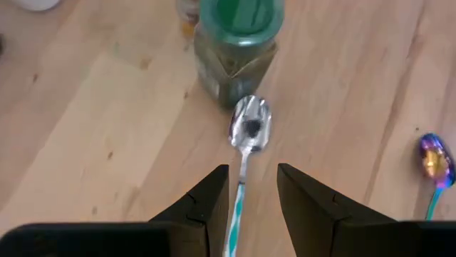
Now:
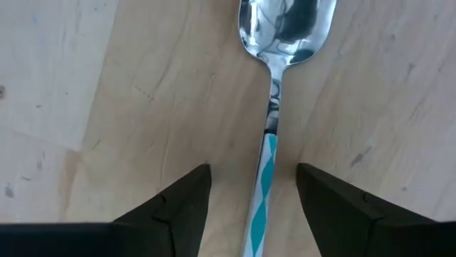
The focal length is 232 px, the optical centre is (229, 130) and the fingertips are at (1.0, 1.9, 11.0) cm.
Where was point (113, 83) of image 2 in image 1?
[165, 155]
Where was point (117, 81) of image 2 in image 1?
[167, 155]
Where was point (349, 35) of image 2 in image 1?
[278, 142]
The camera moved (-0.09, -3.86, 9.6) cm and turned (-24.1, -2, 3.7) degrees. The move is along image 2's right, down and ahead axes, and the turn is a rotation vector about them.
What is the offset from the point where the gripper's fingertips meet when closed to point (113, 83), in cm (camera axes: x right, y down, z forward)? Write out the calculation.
In image 1: (165, 155)
Lens distortion: small
Corrected for the turn = (165, 155) rotated by (24.1, 2, -3.7) degrees = (170, 59)
Parallax in x = 170 − 113 = 57 px
Pixels from centre = 170 − 229 = -59 px
Depth = (focal length × move right − pixels from centre × move ahead) / parallax = (232 × (-0.09) − (-59) × 9.6) / 57 = (-20.88 − (-566.4)) / 57 = 545.52 / 57 = 9.6 cm
Right of the camera = (x − centre x) × depth / focal length = (113 − 229) × 9.6 / 232 = -4.8 cm
Down from the camera = (y − centre y) × depth / focal length = (83 − 130) × 9.6 / 232 = -1.9 cm
Offset = (right, down, depth) − fingertips = (-4.8, -1.9, 9.6) − (1.0, 1.9, 11.0) = (-5.8, -3.8, -1.4) cm
Between the fingers? no
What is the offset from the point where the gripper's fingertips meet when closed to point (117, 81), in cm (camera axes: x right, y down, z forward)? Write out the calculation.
In image 1: (167, 155)
Lens distortion: small
Corrected for the turn = (167, 155) rotated by (24.1, 2, -3.7) degrees = (172, 59)
Parallax in x = 172 − 117 = 55 px
Pixels from centre = 172 − 229 = -57 px
Depth = (focal length × move right − pixels from centre × move ahead) / parallax = (232 × (-0.09) − (-57) × 9.6) / 55 = (-20.88 − (-547.2)) / 55 = 526.32 / 55 = 9.6 cm
Right of the camera = (x − centre x) × depth / focal length = (117 − 229) × 9.6 / 232 = -4.6 cm
Down from the camera = (y − centre y) × depth / focal length = (81 − 130) × 9.6 / 232 = -2.0 cm
Offset = (right, down, depth) − fingertips = (-4.6, -2.0, 9.6) − (1.0, 1.9, 11.0) = (-5.6, -3.9, -1.4) cm
Between the fingers? no
